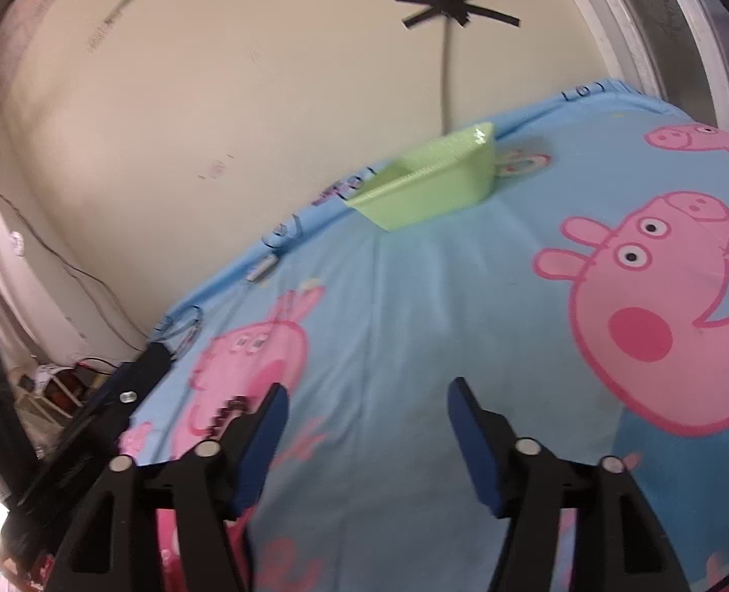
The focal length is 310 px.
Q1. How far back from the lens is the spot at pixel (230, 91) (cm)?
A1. 42.9

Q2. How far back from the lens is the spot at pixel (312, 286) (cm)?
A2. 34.6

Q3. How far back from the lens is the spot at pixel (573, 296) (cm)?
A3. 14.0

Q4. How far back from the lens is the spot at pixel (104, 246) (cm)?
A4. 60.5

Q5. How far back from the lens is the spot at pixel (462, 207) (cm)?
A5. 29.2

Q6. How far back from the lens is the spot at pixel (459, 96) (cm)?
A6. 42.0

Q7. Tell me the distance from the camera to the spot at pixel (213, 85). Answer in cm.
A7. 41.9

